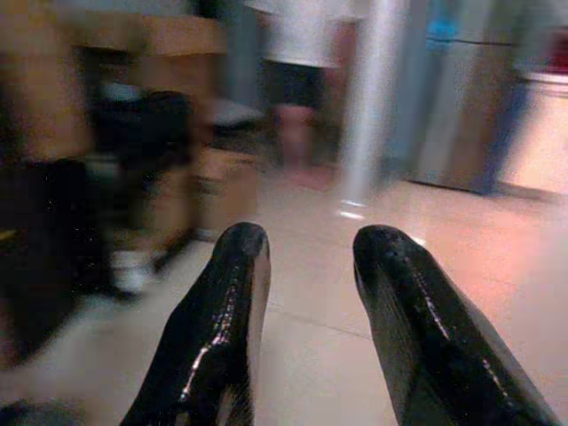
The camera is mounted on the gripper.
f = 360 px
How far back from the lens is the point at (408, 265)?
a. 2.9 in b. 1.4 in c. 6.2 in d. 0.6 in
a.
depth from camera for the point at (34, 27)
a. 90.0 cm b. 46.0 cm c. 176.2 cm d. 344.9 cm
a.
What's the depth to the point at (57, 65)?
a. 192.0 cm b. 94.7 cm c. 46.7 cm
b.
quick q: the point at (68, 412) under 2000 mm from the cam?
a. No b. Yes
b.
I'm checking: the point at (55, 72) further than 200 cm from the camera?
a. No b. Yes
a.
